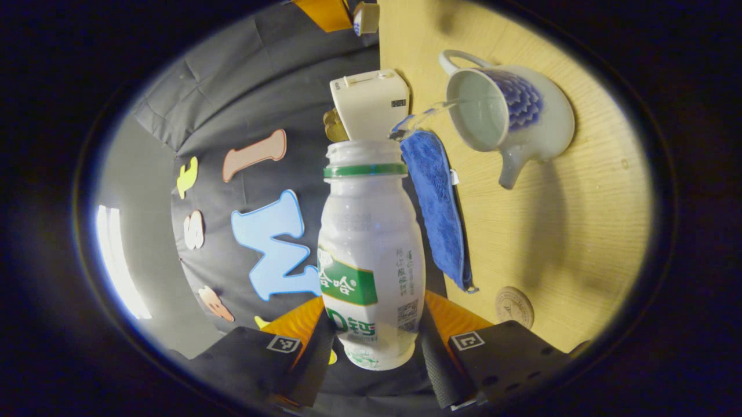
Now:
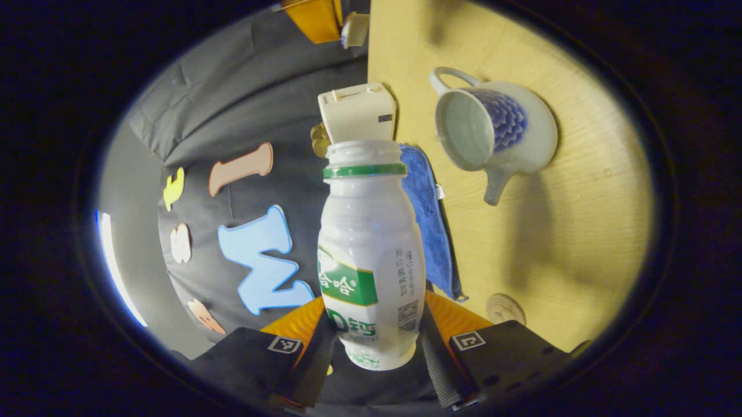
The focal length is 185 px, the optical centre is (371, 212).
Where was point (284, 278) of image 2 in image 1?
[296, 262]
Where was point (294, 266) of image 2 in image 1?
[306, 251]
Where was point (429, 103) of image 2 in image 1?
[442, 88]
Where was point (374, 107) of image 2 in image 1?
[387, 92]
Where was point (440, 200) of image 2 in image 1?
[454, 186]
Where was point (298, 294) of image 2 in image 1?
[308, 279]
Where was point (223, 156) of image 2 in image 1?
[236, 144]
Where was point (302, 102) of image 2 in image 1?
[315, 89]
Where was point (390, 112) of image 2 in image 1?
[404, 97]
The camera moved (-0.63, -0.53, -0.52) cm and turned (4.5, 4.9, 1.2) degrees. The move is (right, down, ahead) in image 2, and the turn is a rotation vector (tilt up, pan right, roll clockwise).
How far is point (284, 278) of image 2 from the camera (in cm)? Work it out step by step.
Match in image 1: (296, 262)
Lens distortion: too large to triangulate
Depth by eye: about 49.7 cm
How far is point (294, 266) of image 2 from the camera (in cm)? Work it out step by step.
Match in image 1: (306, 251)
Lens distortion: too large to triangulate
Depth by eye: about 50.7 cm
